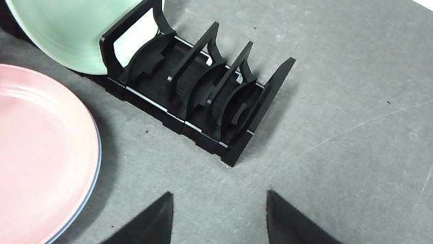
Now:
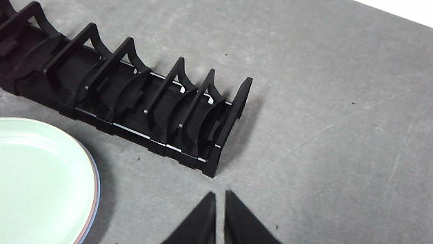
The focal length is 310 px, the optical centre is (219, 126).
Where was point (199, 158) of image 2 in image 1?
[220, 142]
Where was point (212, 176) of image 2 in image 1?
[232, 164]
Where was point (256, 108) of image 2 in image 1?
[283, 93]
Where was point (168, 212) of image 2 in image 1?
[176, 197]
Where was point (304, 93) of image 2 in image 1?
[337, 84]
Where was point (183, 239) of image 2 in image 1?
on the gripper
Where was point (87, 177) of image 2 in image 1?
[87, 145]
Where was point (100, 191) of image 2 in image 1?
[100, 164]
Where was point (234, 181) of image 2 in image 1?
[253, 171]
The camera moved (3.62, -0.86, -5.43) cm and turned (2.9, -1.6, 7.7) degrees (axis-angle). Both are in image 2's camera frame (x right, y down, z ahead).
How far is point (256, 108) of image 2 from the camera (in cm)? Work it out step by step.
Match in image 1: (283, 93)
Lens distortion: small
With the camera's turn undone = (283, 93) rotated by (-2.9, 1.6, -7.7) degrees = (288, 100)
Disparity in x = 288 - 256 = 32 px
Pixels from centre = 288 - 219 = 69 px
Depth = (focal length · move right - pixels from centre · move ahead) / disparity = (310 · 3.62 - 69 · (-5.43)) / 32 = (1122.2 - (-374.67)) / 32 = 1496.87 / 32 = 46.8 cm
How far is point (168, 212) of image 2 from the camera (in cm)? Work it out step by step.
Match in image 1: (176, 197)
Lens distortion: small
With the camera's turn undone = (176, 197) rotated by (-2.9, 1.6, -7.7) degrees = (195, 218)
Disparity in x = 195 - 168 = 27 px
Pixels from centre = 195 - 219 = -24 px
Depth = (focal length · move right - pixels from centre · move ahead) / disparity = (310 · 3.62 - (-24) · (-5.43)) / 27 = (1122.2 - 130.32) / 27 = 991.88 / 27 = 36.7 cm
